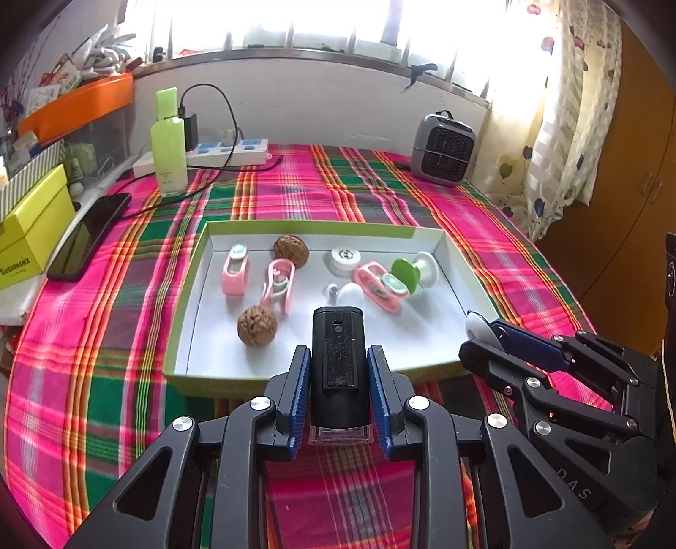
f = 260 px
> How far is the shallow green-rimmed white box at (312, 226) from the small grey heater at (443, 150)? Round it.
~33cm
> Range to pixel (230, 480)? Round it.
Around 5cm.
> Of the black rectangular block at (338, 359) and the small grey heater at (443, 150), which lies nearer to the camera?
The black rectangular block, I think.
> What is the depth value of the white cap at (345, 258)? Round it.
23cm from the camera.
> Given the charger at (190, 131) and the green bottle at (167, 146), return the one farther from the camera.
It's the charger.
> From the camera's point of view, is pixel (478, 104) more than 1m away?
Nope
